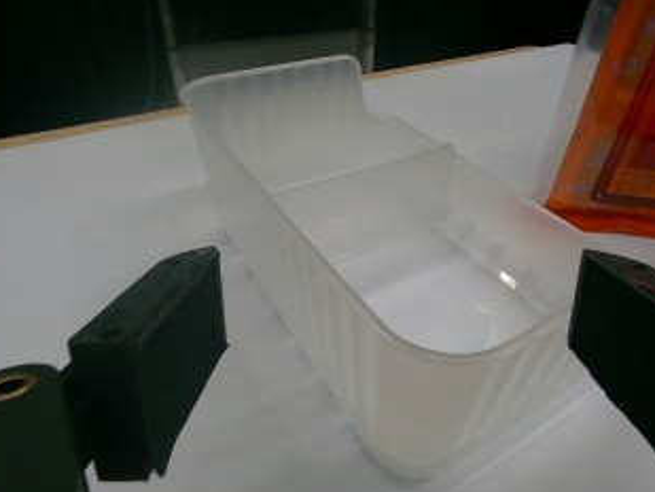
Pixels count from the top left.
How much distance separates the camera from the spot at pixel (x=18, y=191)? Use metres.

0.350m

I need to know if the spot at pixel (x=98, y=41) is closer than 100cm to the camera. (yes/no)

No

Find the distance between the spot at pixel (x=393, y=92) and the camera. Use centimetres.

51.0cm

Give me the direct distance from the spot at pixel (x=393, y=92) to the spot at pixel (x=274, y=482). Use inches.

17.0in

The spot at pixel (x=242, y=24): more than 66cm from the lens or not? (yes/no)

Yes

